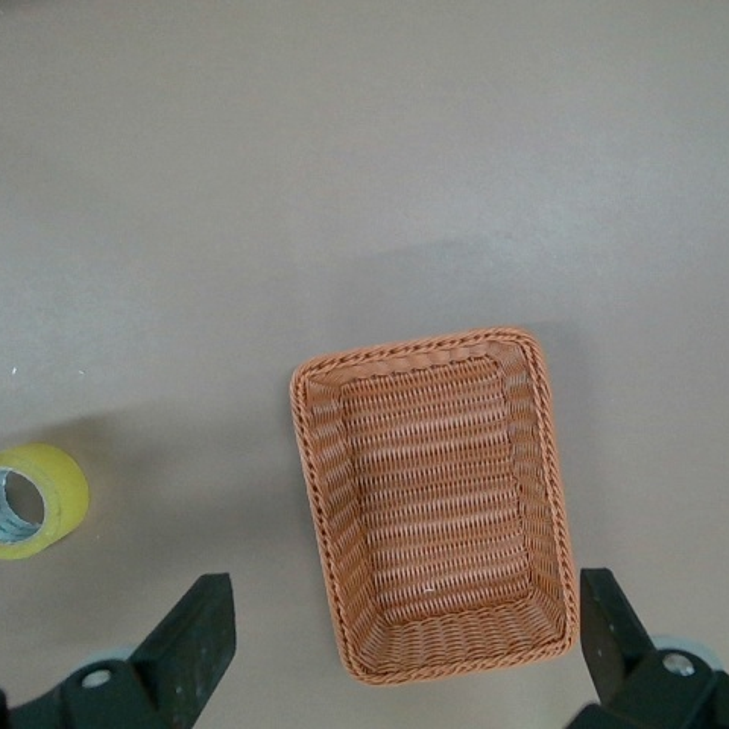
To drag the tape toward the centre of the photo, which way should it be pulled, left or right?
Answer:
right
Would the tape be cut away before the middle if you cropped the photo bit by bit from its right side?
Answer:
no
